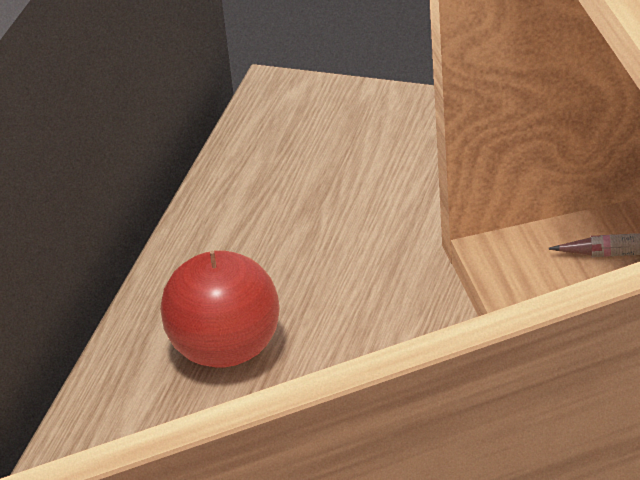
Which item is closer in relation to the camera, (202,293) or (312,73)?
(202,293)

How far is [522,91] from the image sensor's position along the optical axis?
1.125 m

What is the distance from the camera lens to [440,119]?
1132 mm

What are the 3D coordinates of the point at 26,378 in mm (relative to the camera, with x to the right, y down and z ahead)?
(-160, 76, 1135)

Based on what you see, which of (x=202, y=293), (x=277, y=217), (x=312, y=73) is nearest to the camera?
(x=202, y=293)

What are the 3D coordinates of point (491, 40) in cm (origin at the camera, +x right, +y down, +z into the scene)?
(9.1, -10.6, 109.9)

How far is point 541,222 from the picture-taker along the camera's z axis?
1182 mm

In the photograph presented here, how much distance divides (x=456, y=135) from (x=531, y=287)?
0.093 metres

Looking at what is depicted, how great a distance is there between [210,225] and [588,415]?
562mm

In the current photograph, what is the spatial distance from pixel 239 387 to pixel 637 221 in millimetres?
247

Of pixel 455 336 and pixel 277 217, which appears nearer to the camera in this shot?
pixel 455 336

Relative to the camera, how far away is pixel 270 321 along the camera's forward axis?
1.110 metres

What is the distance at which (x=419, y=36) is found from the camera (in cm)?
249.5

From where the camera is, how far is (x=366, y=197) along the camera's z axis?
4.071ft

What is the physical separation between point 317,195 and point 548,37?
0.664 ft

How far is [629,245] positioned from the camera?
3.757 feet

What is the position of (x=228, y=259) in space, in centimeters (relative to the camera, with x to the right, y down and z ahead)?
(-4.9, 1.0, 111.3)

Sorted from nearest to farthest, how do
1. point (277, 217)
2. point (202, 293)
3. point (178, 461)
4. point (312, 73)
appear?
point (178, 461) < point (202, 293) < point (277, 217) < point (312, 73)

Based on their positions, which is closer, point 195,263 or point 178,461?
point 178,461

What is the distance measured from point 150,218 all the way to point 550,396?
628 millimetres

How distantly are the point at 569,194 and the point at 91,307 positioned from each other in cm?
28.4

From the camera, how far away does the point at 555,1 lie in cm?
109.5

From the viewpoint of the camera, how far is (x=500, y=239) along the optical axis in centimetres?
117.3
